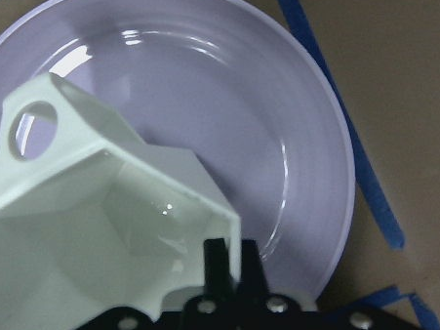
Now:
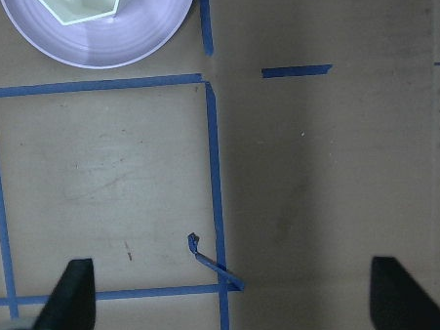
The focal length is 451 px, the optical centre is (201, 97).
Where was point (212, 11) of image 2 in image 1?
[377, 170]
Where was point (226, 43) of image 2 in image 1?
[424, 216]
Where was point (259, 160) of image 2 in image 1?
out of view
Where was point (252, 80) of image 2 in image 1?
out of view
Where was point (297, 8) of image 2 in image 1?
out of view
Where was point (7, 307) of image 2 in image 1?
out of view
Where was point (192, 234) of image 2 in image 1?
out of view
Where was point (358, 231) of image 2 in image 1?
out of view
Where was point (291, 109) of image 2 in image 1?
out of view
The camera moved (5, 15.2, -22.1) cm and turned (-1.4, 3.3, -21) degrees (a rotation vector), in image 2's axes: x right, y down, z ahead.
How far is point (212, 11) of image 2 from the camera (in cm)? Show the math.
In image 1: (377, 170)
Lens distortion: small
Corrected for the turn = (377, 170) rotated by (1.4, -3.3, 21) degrees = (313, 210)
Shift in y = 210 − 11 = 199 px
Pixels from centre = 210 − 97 = 113 px
Depth = (focal length × move down − pixels from centre × move ahead) / shift = (451 × 15.2 − 113 × (-22.1)) / 199 = (6855.2 − (-2497.3)) / 199 = 9352.5 / 199 = 47.0 cm
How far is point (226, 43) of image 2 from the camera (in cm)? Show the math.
In image 1: (424, 216)
Lens distortion: small
Corrected for the turn = (424, 216) rotated by (1.4, -3.3, 21) degrees = (338, 267)
Shift in y = 267 − 43 = 224 px
Pixels from centre = 267 − 97 = 170 px
Depth = (focal length × move down − pixels from centre × move ahead) / shift = (451 × 15.2 − 170 × (-22.1)) / 224 = (6855.2 − (-3757)) / 224 = 10612.2 / 224 = 47.4 cm
